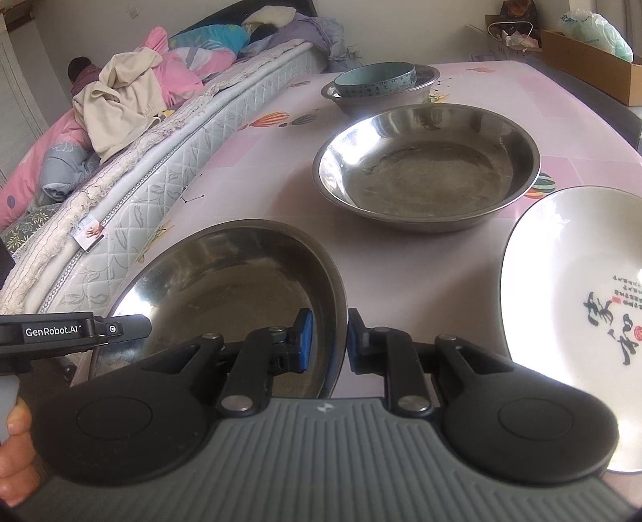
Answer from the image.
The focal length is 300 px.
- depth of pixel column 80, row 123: 72.6cm
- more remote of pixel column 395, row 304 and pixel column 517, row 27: pixel column 517, row 27
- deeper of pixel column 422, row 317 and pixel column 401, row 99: pixel column 401, row 99
